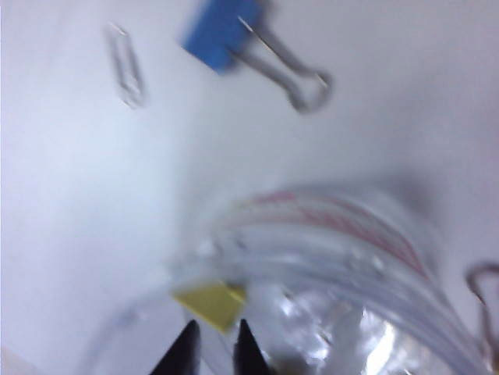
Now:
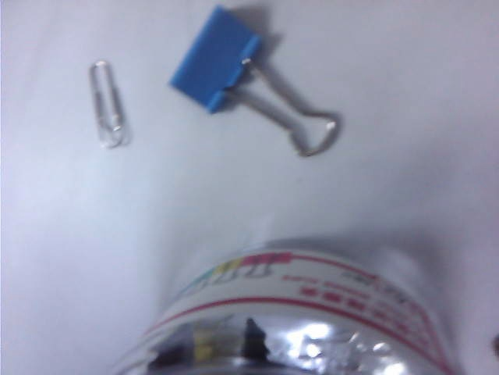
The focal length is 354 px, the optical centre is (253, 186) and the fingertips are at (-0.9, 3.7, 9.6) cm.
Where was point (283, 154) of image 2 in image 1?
[282, 110]
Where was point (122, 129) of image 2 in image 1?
[141, 90]
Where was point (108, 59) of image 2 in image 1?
[125, 28]
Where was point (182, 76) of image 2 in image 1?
[193, 40]
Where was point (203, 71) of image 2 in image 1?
[211, 36]
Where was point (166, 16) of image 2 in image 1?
out of view
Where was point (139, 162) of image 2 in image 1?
[156, 118]
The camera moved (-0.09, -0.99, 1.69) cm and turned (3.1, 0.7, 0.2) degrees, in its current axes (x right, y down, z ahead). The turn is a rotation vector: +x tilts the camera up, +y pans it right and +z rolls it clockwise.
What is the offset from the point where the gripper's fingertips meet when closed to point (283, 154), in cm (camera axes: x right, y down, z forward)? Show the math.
Match in image 1: (282, 110)
Lens distortion: small
Without the rotation = (282, 110) rotated by (-3.1, -0.7, -0.2) degrees = (277, 130)
Disparity in y = 130 − 154 = -24 px
Pixels from centre = 130 − 186 = -56 px
Depth = (focal length × move down − pixels from centre × move ahead) ÷ disparity = (354 × (-0.99) − (-56) × 1.69) ÷ (-24) = (-350.46 − (-94.64)) ÷ (-24) = -255.82 ÷ (-24) = 10.7 cm
Right of the camera = (x − centre x) × depth ÷ focal length = (283 − 253) × 10.7 ÷ 354 = 0.9 cm
Down from the camera = (y − centre y) × depth ÷ focal length = (154 − 186) × 10.7 ÷ 354 = -1.0 cm
Offset = (right, down, depth) − fingertips = (0.9, -1.0, 10.7) − (-0.9, 3.7, 9.6) = (1.8, -4.7, 1.1) cm
Between the fingers? no
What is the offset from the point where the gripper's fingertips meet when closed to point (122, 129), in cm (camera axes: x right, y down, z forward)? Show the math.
Match in image 1: (141, 90)
Lens distortion: small
Without the rotation = (141, 90) rotated by (-3.1, -0.7, -0.2) degrees = (137, 110)
Disparity in y = 110 − 129 = -19 px
Pixels from centre = 110 − 186 = -76 px
Depth = (focal length × move down − pixels from centre × move ahead) ÷ disparity = (354 × (-0.99) − (-76) × 1.69) ÷ (-19) = (-350.46 − (-128.44)) ÷ (-19) = -222.02 ÷ (-19) = 11.7 cm
Right of the camera = (x − centre x) × depth ÷ focal length = (122 − 253) × 11.7 ÷ 354 = -4.3 cm
Down from the camera = (y − centre y) × depth ÷ focal length = (129 − 186) × 11.7 ÷ 354 = -1.9 cm
Offset = (right, down, depth) − fingertips = (-4.3, -1.9, 11.7) − (-0.9, 3.7, 9.6) = (-3.4, -5.6, 2.1) cm
Between the fingers? no
